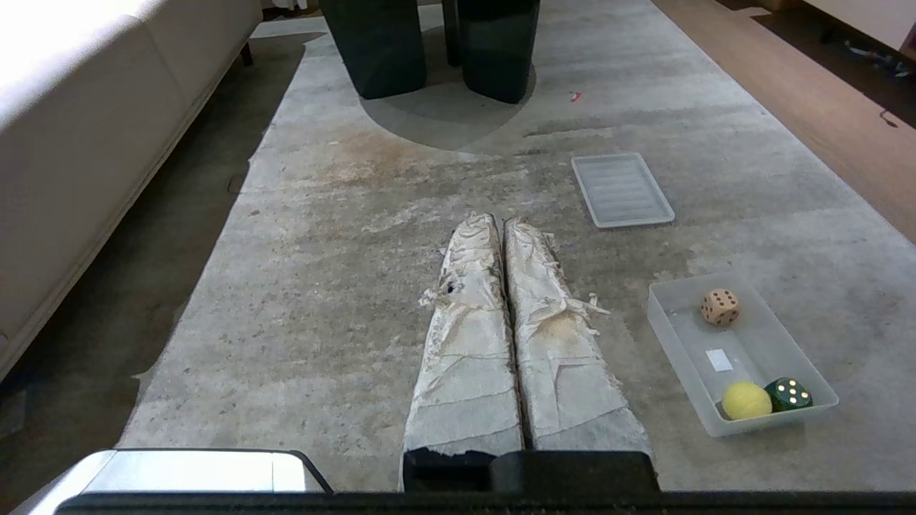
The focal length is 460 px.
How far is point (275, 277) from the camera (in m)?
1.024
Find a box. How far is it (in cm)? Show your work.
Pixel: (758, 344)
Endpoints: (679, 379), (782, 325)
Apparent size = √((782 − 679)² + (379 − 325)²) = 116 px
Real size ≈ 19.6 cm
Distance from the camera = focal length × real size ÷ apparent size = 460 × 19.6 ÷ 116 = 77.7 cm
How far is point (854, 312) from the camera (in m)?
0.841
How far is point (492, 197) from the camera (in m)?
1.157
